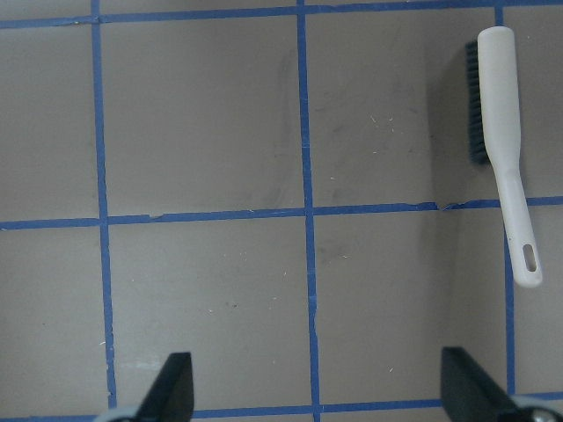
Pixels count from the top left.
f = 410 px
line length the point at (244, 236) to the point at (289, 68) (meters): 0.21
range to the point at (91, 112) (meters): 0.48
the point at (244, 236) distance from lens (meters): 0.49
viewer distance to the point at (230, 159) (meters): 0.48
